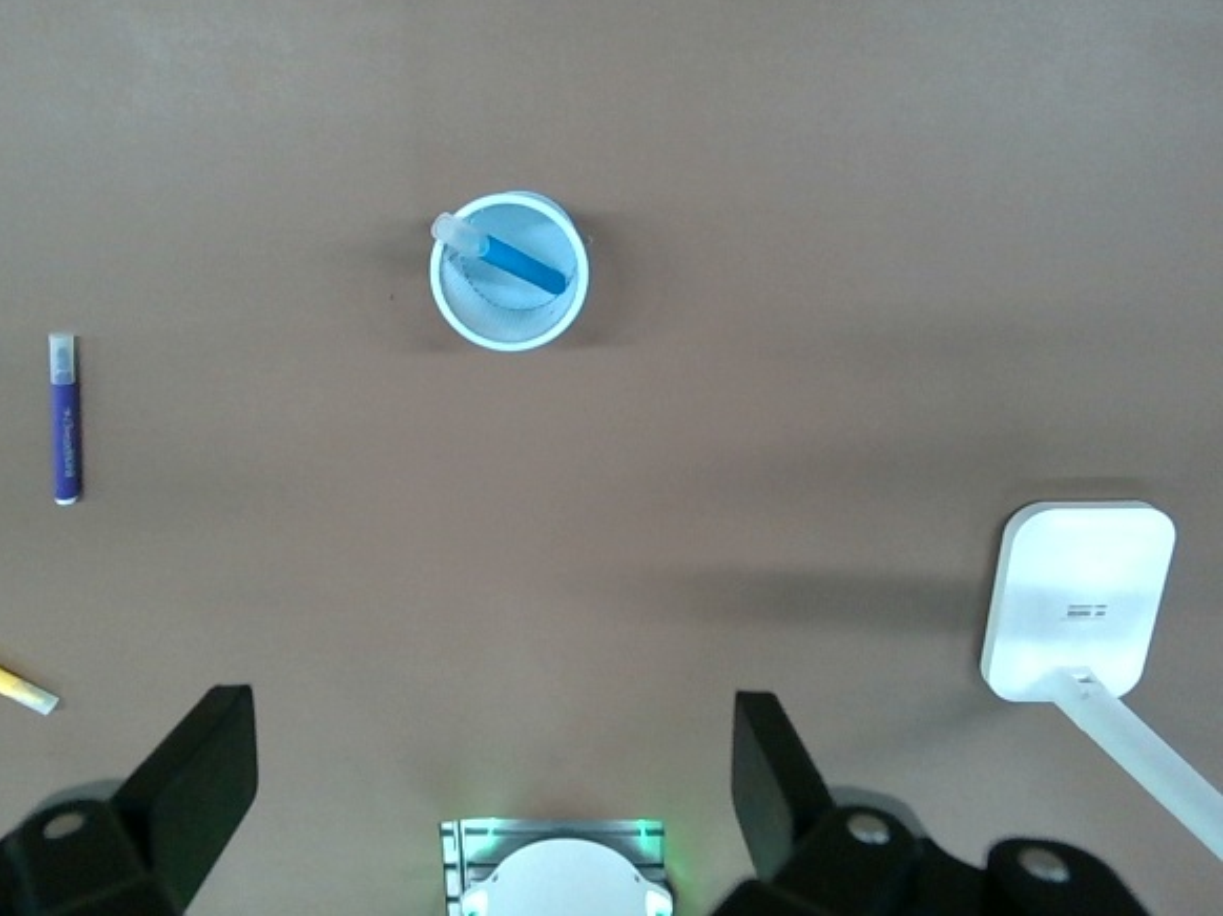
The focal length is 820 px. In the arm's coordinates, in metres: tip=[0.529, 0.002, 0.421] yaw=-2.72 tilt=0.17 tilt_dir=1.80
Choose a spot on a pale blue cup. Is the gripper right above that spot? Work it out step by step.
Pale blue cup: pixel (509, 345)
Spot straight below the gripper: (553, 328)
Gap right in the image ~ -0.024 m
Gap up in the image ~ 0.006 m (measured parallel to the ground, though from here the point appears below the landing spot)
Image right, in the arm's axes = (cos(yaw), sin(yaw)) = (cos(-2.72), sin(-2.72)) = (-0.912, -0.409)
Image up, in the arm's axes = (-sin(yaw), cos(yaw)) = (0.409, -0.912)
Move = gap right * image right + gap up * image up = -0.024 * (-0.912, -0.409) + 0.006 * (0.409, -0.912) = (0.024, 0.004) m
New position = tip + move = (0.529, 0.002) + (0.024, 0.004) = (0.553, 0.006) m
Length of the move = sqrt(0.024**2 + 0.004**2) = 0.024 m
Lined up (within 0.02 m)? 0.024 >= 0.02, so no
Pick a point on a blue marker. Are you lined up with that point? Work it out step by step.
Blue marker: pixel (520, 261)
Spot straight below the gripper: (553, 328)
Gap right in the image ~ -0.018 m
Gap up in the image ~ 0.052 m
Image right, in the arm's axes = (cos(yaw), sin(yaw)) = (cos(-2.72), sin(-2.72)) = (-0.912, -0.409)
Image up, in the arm's axes = (-sin(yaw), cos(yaw)) = (0.409, -0.912)
Move = gap right * image right + gap up * image up = -0.018 * (-0.912, -0.409) + 0.052 * (0.409, -0.912) = (0.038, -0.040) m
New position = tip + move = (0.529, 0.002) + (0.038, -0.040) = (0.567, -0.038) m
Length of the move = sqrt(0.038**2 + (-0.040)**2) = 0.055 m
Lined up (within 0.02 m)? 0.055 >= 0.02, so no
